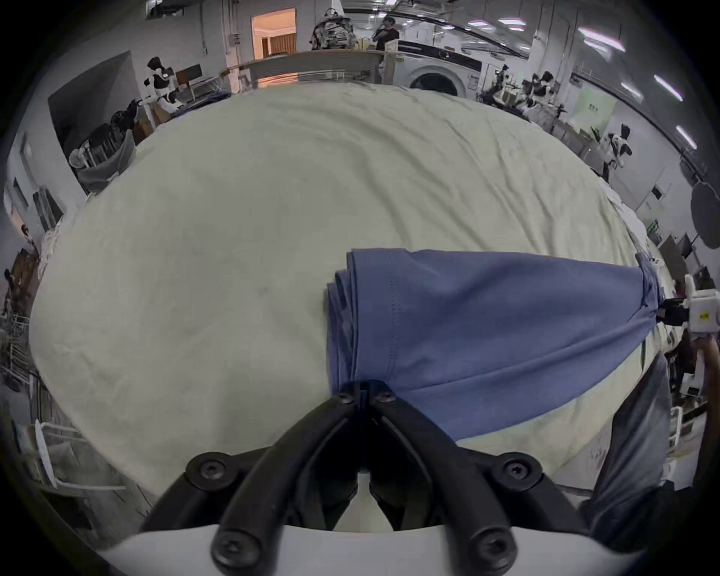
**distance the spot at pixel <264, 195> and the spot at pixel <263, 120>
In centimetres, please. Answer in a sentence.**
As the crow flies, the spot at pixel <264, 195> to the spot at pixel <263, 120> is 24.4 cm.

**depth of the spot at pixel <455, 141>
In centimetres, please. Answer in a sentence.**
The z-distance from the camera to the spot at pixel <455, 141> is 27.6 cm.

**how much farther is the spot at pixel <407, 110> compared to the spot at pixel <264, 195>
In centimetres, please. Answer in a sentence.**
The distance from the camera to the spot at pixel <407, 110> minus the distance to the spot at pixel <264, 195> comes out to 16.7 cm.

**In the actual world, the spot at pixel <455, 141> is how far from the spot at pixel <358, 110>? In centimetres, please. Answer in a sentence.**
In the real scene, the spot at pixel <455, 141> and the spot at pixel <358, 110> are separated by 18.8 cm, point to point.

**From this vantage point, how far off is the spot at pixel <500, 198>? In centimetres, please. Answer in a sentence.**
Seen from the camera, the spot at pixel <500, 198> lies at a depth of 21.7 cm.

**Work out how far the spot at pixel <502, 149> is from the camera's viewpoint. In centimetres, please. Answer in a sentence.**
The z-distance from the camera to the spot at pixel <502, 149> is 29.9 cm.

